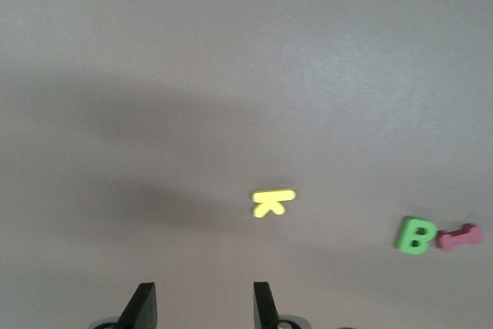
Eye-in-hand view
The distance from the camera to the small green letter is 28 centimetres.
